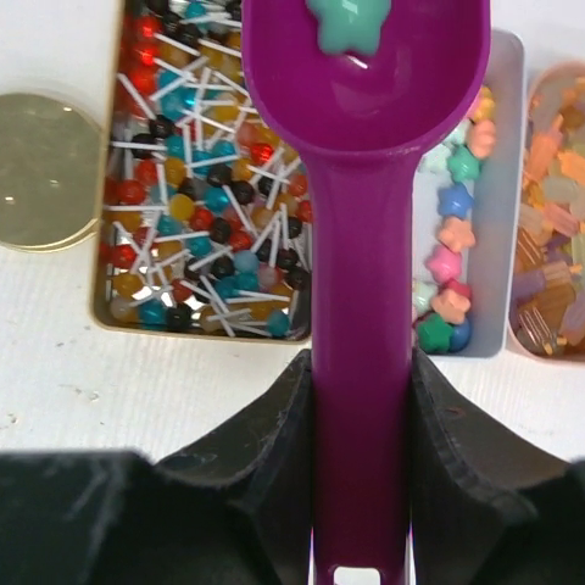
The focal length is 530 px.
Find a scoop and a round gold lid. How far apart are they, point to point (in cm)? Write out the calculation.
Scoop: at (365, 112), depth ≈ 12.1 cm
Round gold lid: at (20, 155), depth ≈ 27.4 cm
Gap across the image ≈ 18.5 cm
Depth gap = 27.4 − 12.1 = 15.3 cm
Distance = √(gap across the image² + depth gap²) = √(18.5² + 15.3²) = 24.0 cm
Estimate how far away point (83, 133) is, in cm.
28.1
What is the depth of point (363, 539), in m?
0.114
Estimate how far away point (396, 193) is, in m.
0.113
